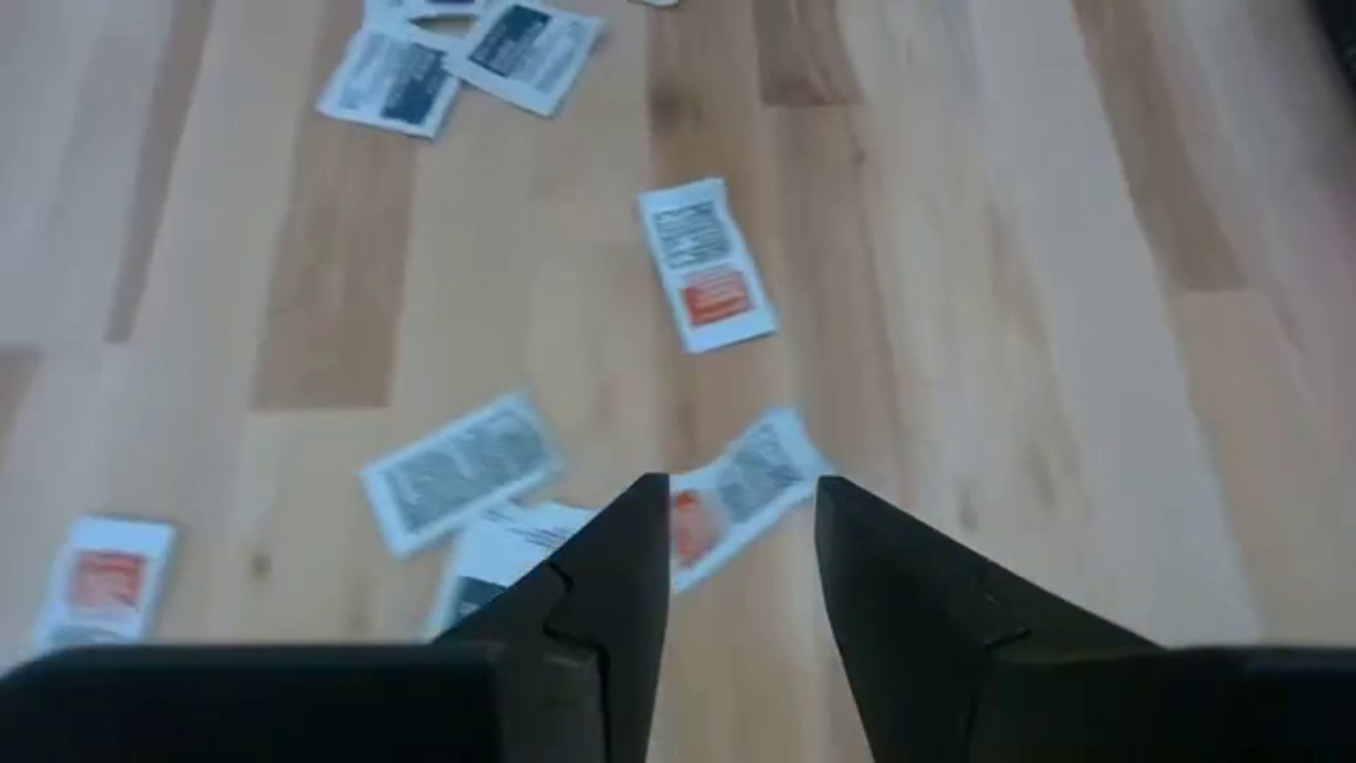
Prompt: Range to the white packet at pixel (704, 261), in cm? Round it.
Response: about 24 cm

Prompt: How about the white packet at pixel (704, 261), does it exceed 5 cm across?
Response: no

